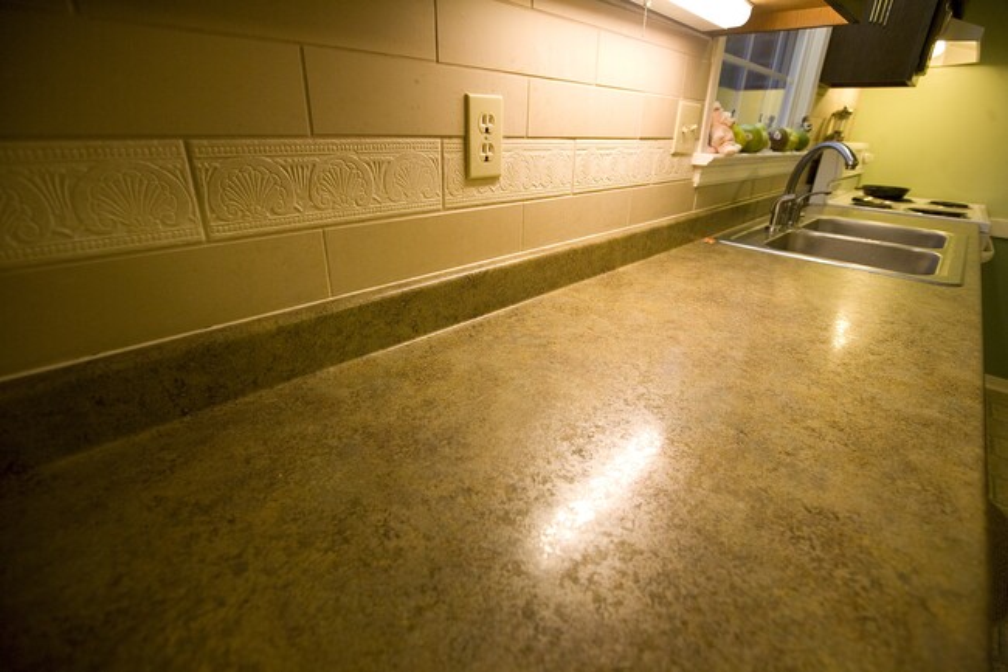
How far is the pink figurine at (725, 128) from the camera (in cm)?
117.9
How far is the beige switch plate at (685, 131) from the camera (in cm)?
108.1
